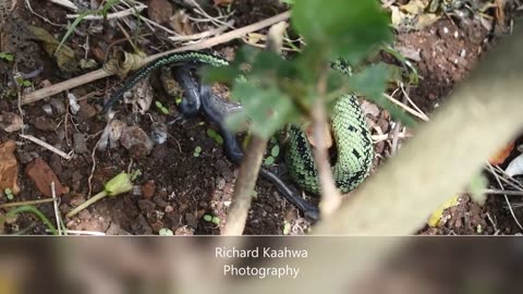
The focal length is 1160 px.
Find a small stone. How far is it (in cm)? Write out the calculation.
Position in the image: (45, 178)
Edges: (29, 163), (61, 194)
Span in pixels = √((61 − 29)² + (194 − 163)²) = 45 px
Actual span ≈ 3.4 cm
Distance from the camera = focal length × actual span / span in pixels = 1160 × 3.4 / 45 = 87.6 cm
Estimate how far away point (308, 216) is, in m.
0.96
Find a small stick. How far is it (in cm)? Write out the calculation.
Position in the image: (193, 46)
Edges: (23, 98), (289, 15)
Span in pixels = √((289 − 23)² + (98 − 15)²) = 279 px
Actual span ≈ 22.5 cm
Distance from the camera = focal length × actual span / span in pixels = 1160 × 22.5 / 279 = 93.5 cm
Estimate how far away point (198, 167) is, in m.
0.95
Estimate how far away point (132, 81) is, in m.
0.95
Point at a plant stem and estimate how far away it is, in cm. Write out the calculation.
Position in the image: (323, 150)
Edges: (324, 66), (328, 215)
Span in pixels = √((328 − 324)² + (215 − 66)²) = 149 px
Actual span ≈ 7.5 cm
Distance from the camera = focal length × actual span / span in pixels = 1160 × 7.5 / 149 = 58.4 cm
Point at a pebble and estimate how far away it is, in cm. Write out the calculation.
Position in the image: (136, 142)
Edges: (124, 129), (147, 155)
Span in pixels = √((147 − 124)² + (155 − 129)²) = 35 px
Actual span ≈ 2.8 cm
Distance from the camera = focal length × actual span / span in pixels = 1160 × 2.8 / 35 = 92.8 cm
